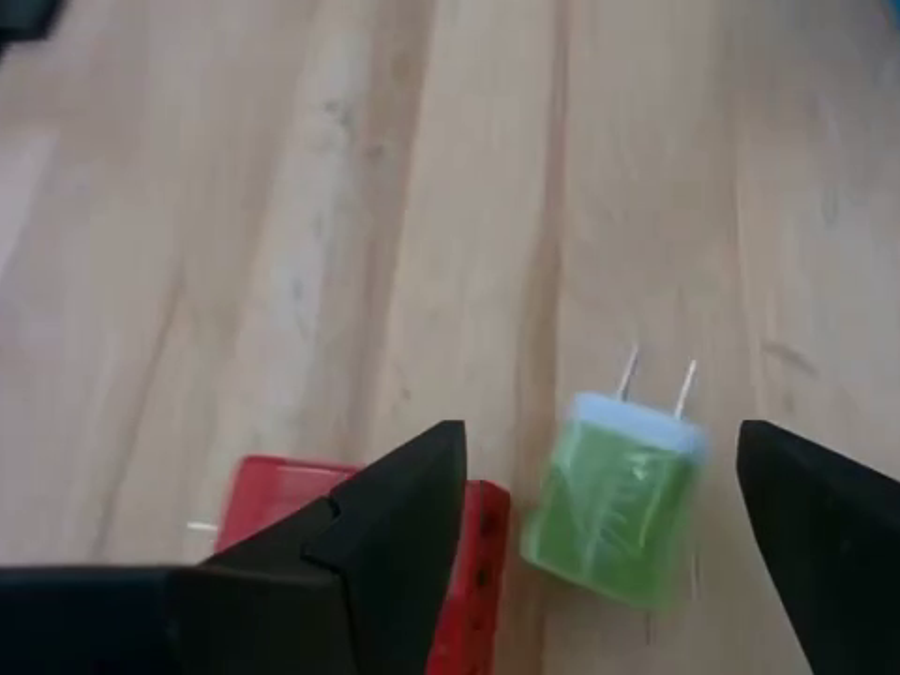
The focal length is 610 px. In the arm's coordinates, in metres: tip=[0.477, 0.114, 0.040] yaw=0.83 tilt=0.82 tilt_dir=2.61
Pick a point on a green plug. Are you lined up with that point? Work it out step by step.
Green plug: pixel (614, 495)
Spot straight below the gripper: (603, 449)
Offset right in the image ~ 0.002 m
Offset up in the image ~ -0.008 m
Image right, in the arm's axes = (cos(yaw), sin(yaw)) = (cos(0.83), sin(0.83)) = (0.675, 0.738)
Image up, in the arm's axes = (-sin(yaw), cos(yaw)) = (-0.738, 0.675)
Move = offset right * image right + offset up * image up = 0.002 * (0.675, 0.738) + (-0.008) * (-0.738, 0.675) = (0.007, -0.004) m
Goal = tip + move = (0.477, 0.114) + (0.007, -0.004) = (0.484, 0.110) m
Length of the move = sqrt(0.007**2 + (-0.004)**2) = 0.008 m
Lined up (within 0.02 m)? 0.008 < 0.02, so yes
